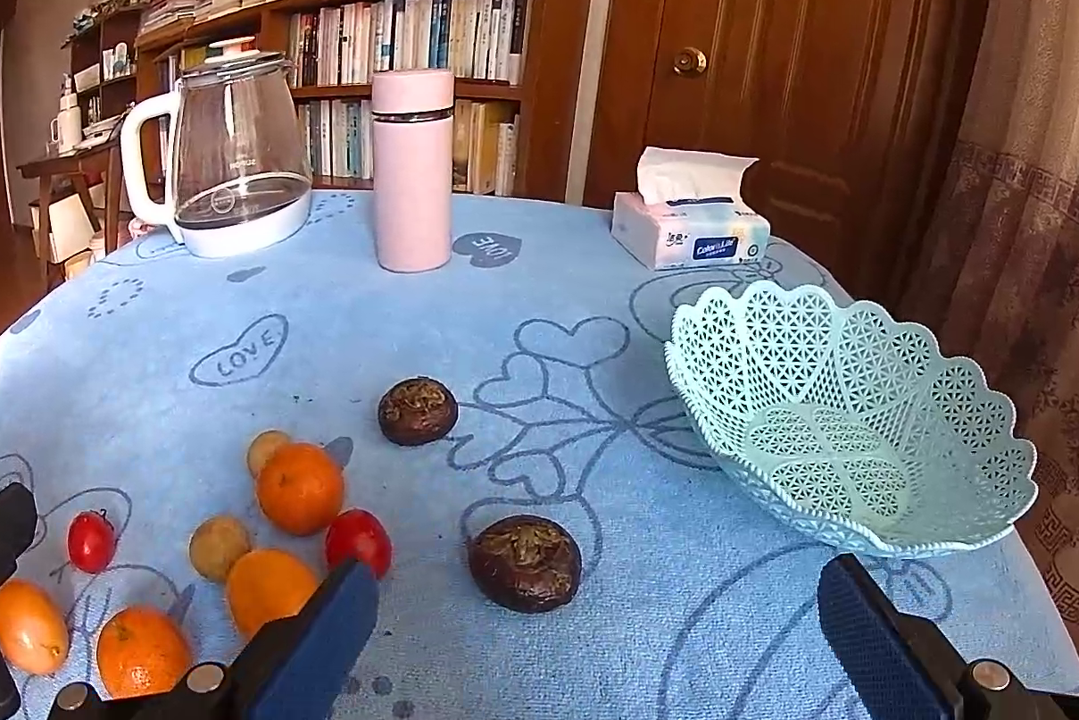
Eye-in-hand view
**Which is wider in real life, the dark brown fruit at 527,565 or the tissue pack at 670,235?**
the tissue pack

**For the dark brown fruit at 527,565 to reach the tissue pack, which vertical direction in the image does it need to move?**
up

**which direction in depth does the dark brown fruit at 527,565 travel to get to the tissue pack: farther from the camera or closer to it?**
farther

